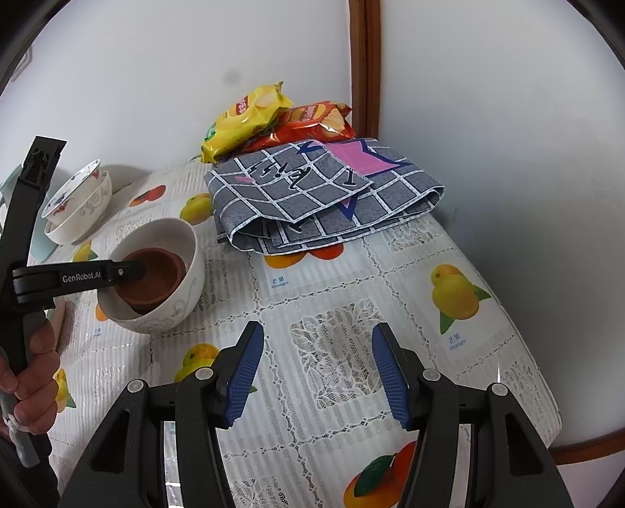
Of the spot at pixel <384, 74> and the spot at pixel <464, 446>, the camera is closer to the spot at pixel <464, 446>.
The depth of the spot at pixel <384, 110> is 0.48m.
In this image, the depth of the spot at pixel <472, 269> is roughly 0.22m.
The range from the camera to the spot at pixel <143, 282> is 0.19m.
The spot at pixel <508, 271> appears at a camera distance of 0.28m.
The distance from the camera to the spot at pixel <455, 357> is 0.16m.
